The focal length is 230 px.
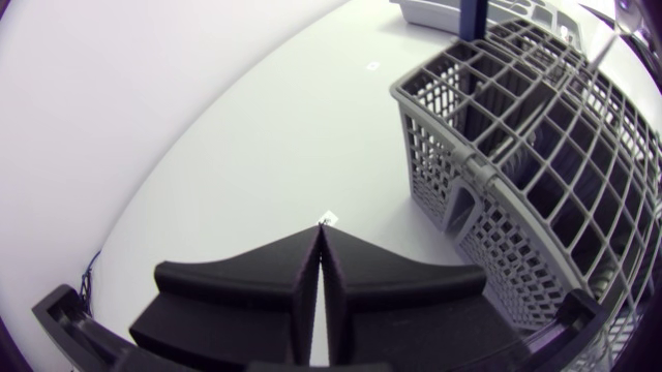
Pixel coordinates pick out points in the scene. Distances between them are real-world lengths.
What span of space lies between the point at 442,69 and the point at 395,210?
123mm

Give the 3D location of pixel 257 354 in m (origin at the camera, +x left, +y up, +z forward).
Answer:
(0.011, -0.033, 0.030)

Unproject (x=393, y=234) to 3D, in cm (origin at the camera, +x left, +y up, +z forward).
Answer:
(-6.1, -5.5, 18.6)

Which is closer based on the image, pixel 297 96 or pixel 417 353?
pixel 417 353

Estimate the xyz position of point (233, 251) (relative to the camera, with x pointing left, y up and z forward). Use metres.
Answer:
(0.096, -0.090, 0.232)

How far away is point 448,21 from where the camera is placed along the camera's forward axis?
0.910 ft

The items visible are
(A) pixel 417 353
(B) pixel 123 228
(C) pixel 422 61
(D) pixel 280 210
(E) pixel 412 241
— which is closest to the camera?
(A) pixel 417 353

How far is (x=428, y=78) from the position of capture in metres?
0.120

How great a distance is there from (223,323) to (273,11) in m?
0.547

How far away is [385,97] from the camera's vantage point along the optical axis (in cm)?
27.0

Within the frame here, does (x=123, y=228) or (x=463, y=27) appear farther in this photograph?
(x=123, y=228)

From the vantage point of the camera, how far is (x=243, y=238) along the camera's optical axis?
236 millimetres

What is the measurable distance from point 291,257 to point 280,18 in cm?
53.1

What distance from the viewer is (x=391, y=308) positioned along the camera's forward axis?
1.62 inches

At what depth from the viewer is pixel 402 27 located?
1.152ft

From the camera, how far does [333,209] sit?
0.218 m

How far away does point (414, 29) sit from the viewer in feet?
1.100

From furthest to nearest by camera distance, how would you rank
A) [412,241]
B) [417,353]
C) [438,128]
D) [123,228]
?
[123,228]
[412,241]
[438,128]
[417,353]

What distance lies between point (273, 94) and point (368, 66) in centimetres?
15.7

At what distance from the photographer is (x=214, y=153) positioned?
1.108 feet

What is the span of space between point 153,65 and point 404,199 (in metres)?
0.457

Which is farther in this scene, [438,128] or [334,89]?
[334,89]

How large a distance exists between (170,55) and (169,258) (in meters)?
0.352
